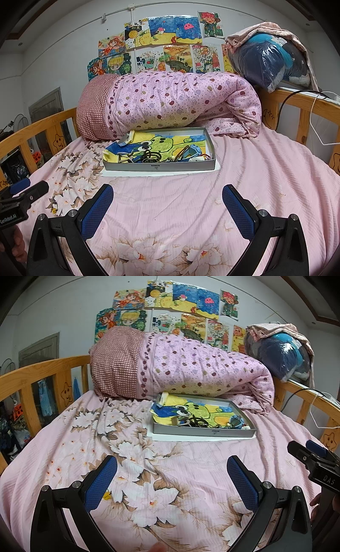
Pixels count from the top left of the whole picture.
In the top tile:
Between the surface at (103, 198) and the rolled pink quilt at (170, 102), the one closer to the camera is the surface at (103, 198).
The photo places the shallow grey box at (159, 167) at a depth of 35.5 centimeters.
Seen from the camera, the surface at (110, 190) lies at a depth of 10.0 centimeters.
Measured from the camera, the closer of the surface at (257, 158) and the surface at (199, 202) is the surface at (199, 202).
The camera sees the surface at (115, 204) at a depth of 25.9 centimeters.
